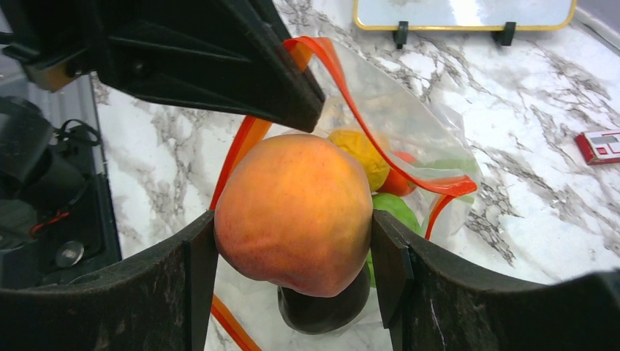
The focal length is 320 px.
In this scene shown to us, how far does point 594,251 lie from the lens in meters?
0.32

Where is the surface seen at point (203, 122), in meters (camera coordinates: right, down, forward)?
(-0.150, -0.076, 0.436)

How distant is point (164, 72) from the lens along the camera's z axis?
0.419ft

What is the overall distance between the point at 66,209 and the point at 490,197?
1.645 feet

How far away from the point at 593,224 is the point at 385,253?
0.35m

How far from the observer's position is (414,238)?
0.10 meters

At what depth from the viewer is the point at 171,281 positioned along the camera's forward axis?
8.6cm

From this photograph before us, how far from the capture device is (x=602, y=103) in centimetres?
40.5

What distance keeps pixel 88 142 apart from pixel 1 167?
5.82 inches

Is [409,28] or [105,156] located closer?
[105,156]

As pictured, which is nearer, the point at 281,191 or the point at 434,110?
the point at 281,191

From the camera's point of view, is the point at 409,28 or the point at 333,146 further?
the point at 409,28

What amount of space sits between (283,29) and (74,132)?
44.5 centimetres

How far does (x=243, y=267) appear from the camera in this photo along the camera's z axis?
4.71 inches

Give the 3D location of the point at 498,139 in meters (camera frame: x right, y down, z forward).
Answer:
(0.231, -0.048, 0.391)

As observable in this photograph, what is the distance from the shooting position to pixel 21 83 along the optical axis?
495 mm

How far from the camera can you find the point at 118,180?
40.2 centimetres
